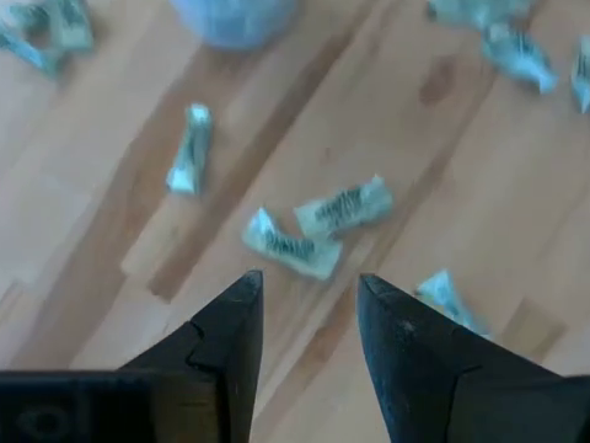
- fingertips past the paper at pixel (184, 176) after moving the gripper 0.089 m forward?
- nope
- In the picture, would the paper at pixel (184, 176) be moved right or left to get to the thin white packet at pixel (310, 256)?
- right
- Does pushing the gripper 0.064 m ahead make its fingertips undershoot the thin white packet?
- yep
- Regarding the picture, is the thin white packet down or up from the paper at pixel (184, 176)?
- down
